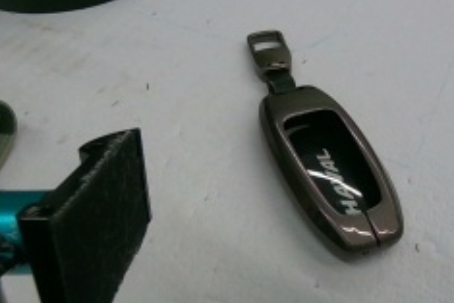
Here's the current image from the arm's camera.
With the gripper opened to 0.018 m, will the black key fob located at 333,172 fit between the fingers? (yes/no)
no
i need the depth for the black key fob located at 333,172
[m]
0.168 m.
